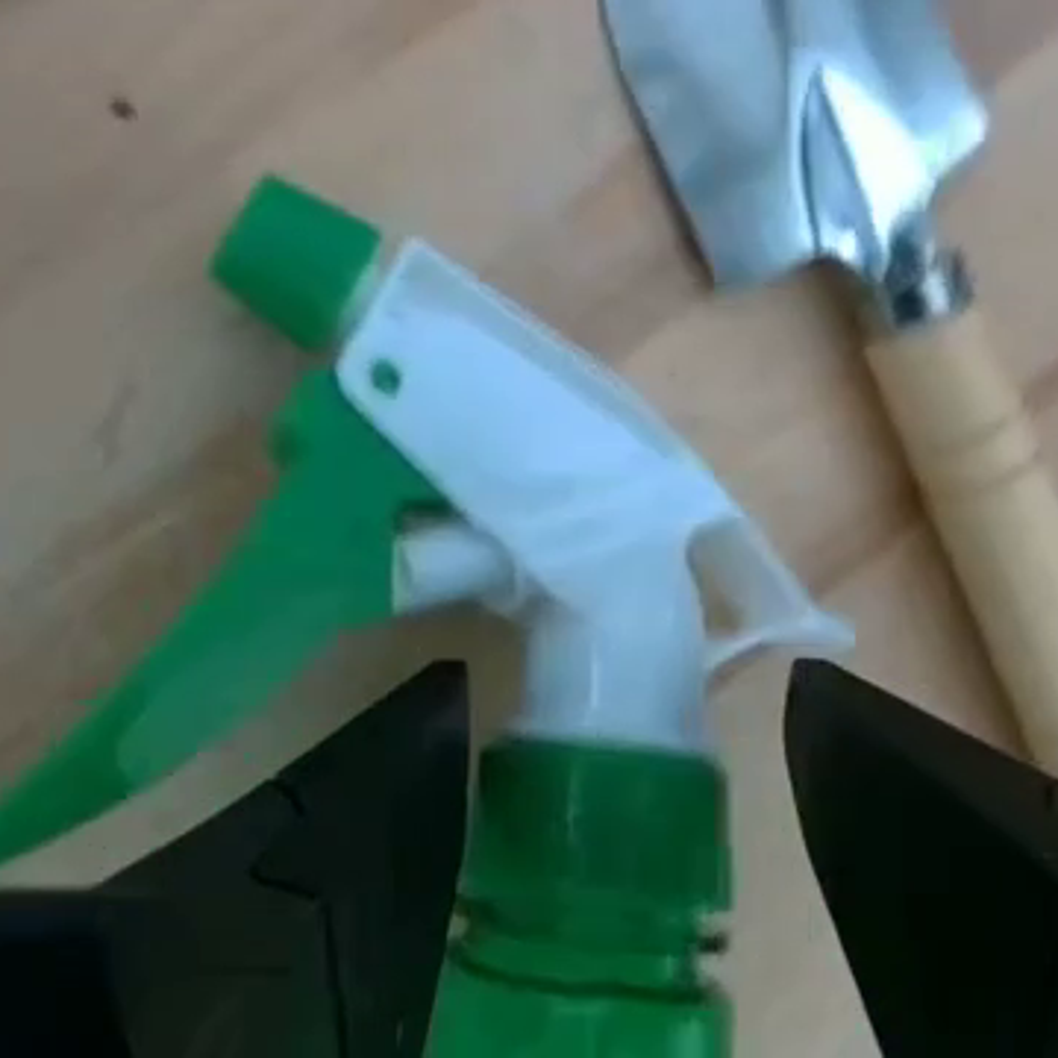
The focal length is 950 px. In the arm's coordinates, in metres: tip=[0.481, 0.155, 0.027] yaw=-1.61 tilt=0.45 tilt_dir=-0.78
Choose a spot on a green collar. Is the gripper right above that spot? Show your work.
Green collar: at (571, 839)
Going straight down, the gripper lands at: (623, 699)
Offset right in the image ≈ -0.012 m
Offset up in the image ≈ -0.009 m
Image right, in the arm's axes = (cos(yaw), sin(yaw)) = (cos(-1.61), sin(-1.61)) = (-0.039, -0.999)
Image up, in the arm's axes = (-sin(yaw), cos(yaw)) = (0.999, -0.039)
Move = offset right × image right + offset up × image up = -0.012 × (-0.039, -0.999) + (-0.009) × (0.999, -0.039) = (-0.009, 0.012) m
New position = tip + move = (0.481, 0.155) + (-0.009, 0.012) = (0.472, 0.167) m
Distance to move = √((-0.009)² + 0.012²) = 0.015 m
Lined up (within 0.02 m)? 0.015 < 0.02, so yes
